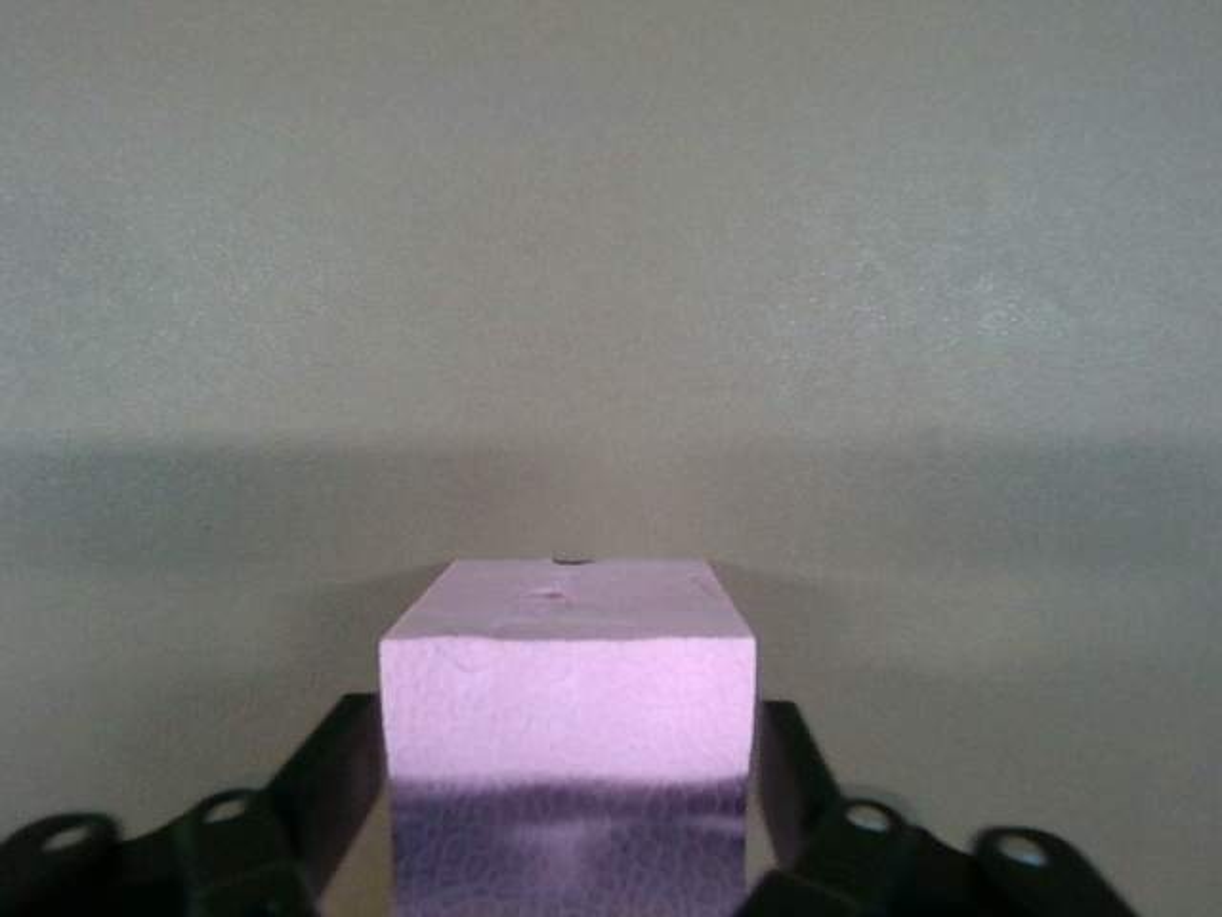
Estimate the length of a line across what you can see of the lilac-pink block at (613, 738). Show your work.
Real size ≈ 5.6 cm
Edge pixels: (386, 738), (751, 738)
Apparent size = 751 − 386 = 365 px
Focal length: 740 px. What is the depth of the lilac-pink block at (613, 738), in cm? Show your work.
Depth = focal length × real size ÷ apparent size = 740 × 5.6 ÷ 365 = 11.4 cm
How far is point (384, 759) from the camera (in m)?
0.158
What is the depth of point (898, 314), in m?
0.171
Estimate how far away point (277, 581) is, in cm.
17.4
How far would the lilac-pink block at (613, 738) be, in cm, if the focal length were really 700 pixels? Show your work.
Depth = focal length × real size ÷ apparent size = 700 × 5.6 ÷ 365 = 10.7 cm
